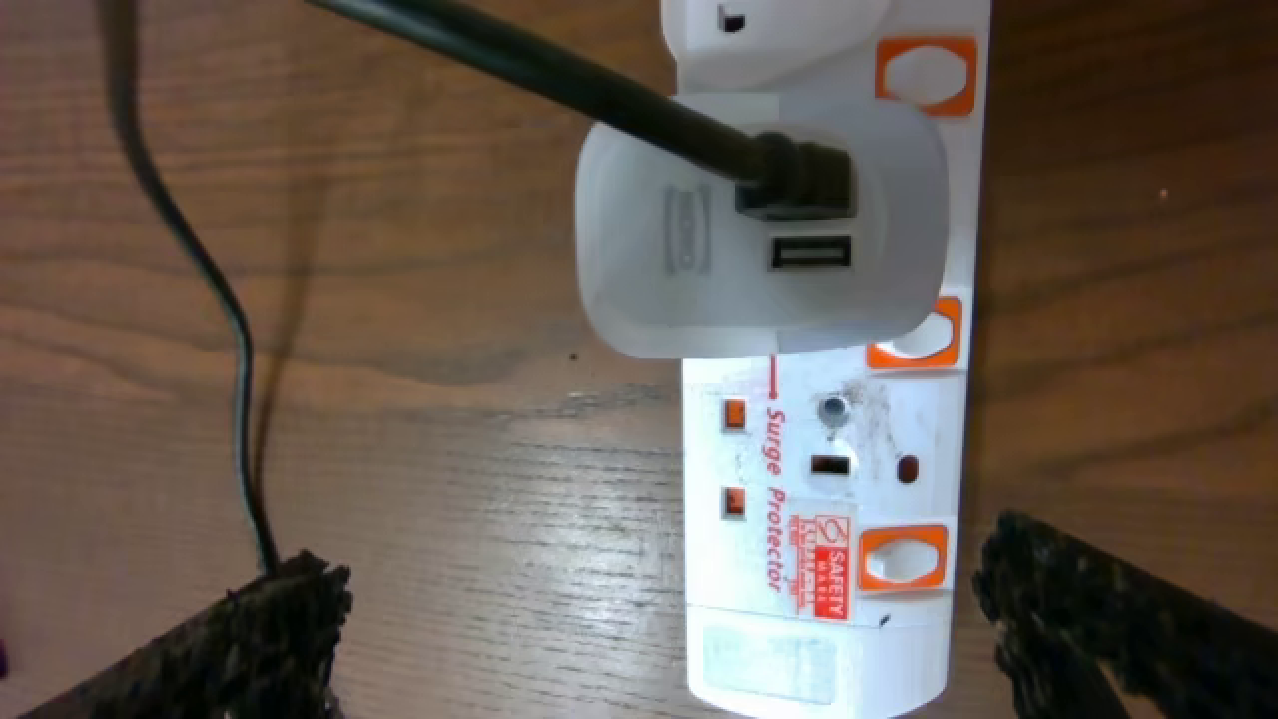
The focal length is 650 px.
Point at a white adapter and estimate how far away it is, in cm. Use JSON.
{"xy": [711, 282], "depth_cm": 11.7}
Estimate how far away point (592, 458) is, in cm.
19.6
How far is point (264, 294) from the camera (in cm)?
21.9
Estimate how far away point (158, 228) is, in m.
0.23
